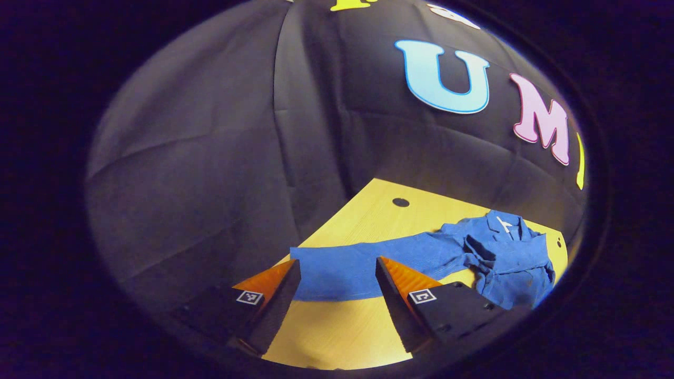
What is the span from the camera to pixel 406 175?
59.9 centimetres

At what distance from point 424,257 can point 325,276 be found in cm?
19.3

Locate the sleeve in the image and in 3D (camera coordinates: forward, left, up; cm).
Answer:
(338, 275), at (25.0, -0.3, -15.4)

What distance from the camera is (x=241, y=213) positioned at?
20.42 inches

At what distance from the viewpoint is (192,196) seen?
1.249 feet

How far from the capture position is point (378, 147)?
1.943 feet

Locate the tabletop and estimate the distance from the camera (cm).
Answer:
(400,202), 47.7 cm

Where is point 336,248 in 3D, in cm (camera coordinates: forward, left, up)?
(30.7, 0.0, -12.0)

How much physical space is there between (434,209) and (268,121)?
0.636 m

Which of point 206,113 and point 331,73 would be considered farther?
point 331,73

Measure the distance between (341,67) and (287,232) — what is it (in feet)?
2.573

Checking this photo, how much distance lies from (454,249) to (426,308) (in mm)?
324

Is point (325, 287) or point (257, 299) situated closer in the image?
point (257, 299)

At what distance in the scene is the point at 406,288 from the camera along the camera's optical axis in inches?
3.34

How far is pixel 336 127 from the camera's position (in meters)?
0.620

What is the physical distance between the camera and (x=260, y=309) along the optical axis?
0.059 metres

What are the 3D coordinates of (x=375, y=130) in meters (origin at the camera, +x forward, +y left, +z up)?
(0.557, -0.141, 0.260)

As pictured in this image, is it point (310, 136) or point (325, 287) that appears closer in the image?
point (325, 287)

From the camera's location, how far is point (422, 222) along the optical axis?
0.386m
